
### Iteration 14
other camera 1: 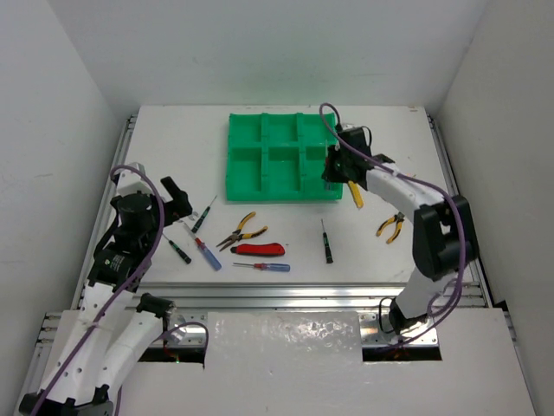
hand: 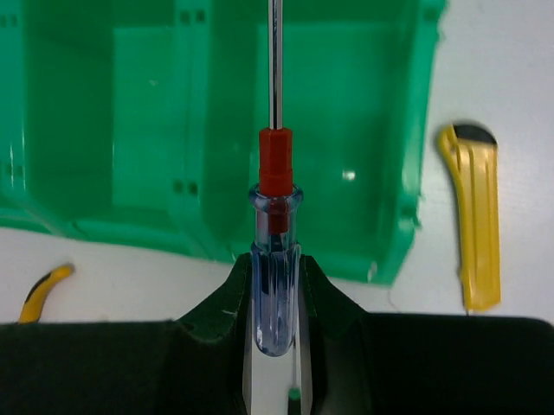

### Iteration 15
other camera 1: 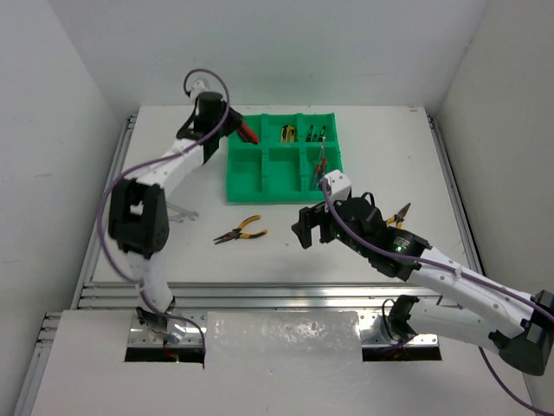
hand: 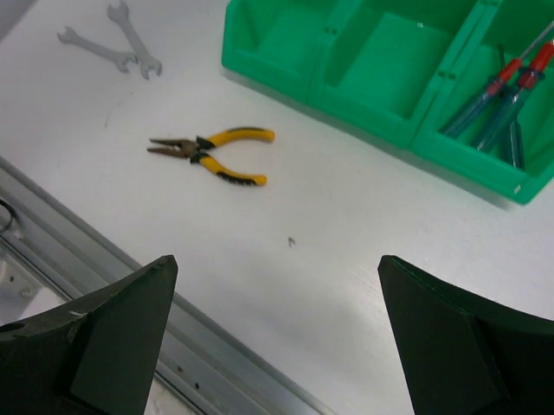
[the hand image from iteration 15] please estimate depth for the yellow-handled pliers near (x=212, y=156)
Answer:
About 16.0 inches
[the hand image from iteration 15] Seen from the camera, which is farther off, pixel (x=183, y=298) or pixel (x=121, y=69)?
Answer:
Pixel (x=121, y=69)
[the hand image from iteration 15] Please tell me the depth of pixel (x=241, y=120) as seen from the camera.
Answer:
About 16.3 inches
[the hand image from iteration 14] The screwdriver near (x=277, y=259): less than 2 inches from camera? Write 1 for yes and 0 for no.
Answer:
0
